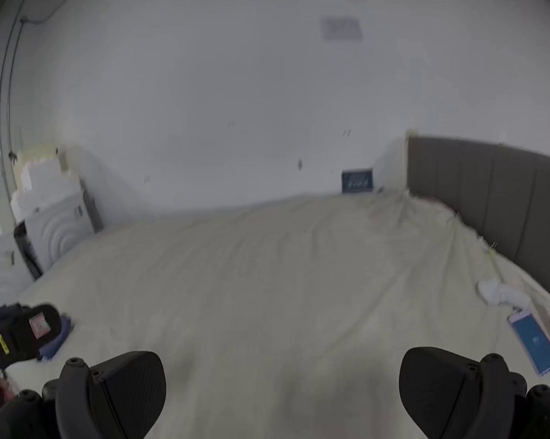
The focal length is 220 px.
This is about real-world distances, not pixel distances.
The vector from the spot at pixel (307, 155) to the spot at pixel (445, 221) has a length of seventy-seven centimetres.
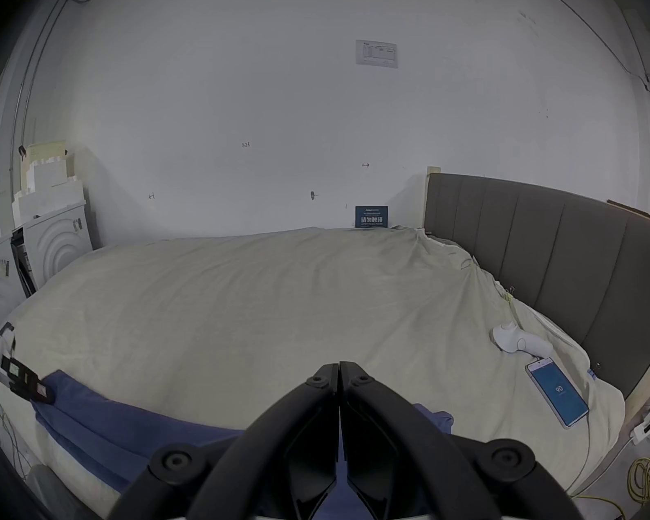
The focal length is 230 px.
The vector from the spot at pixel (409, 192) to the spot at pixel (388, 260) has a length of sixty-one centimetres.
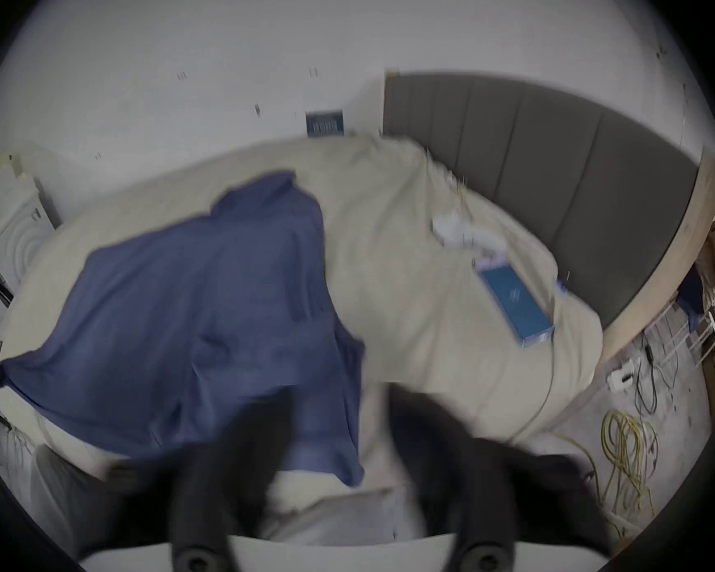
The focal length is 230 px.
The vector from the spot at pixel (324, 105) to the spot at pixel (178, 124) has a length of seventy-two centimetres.
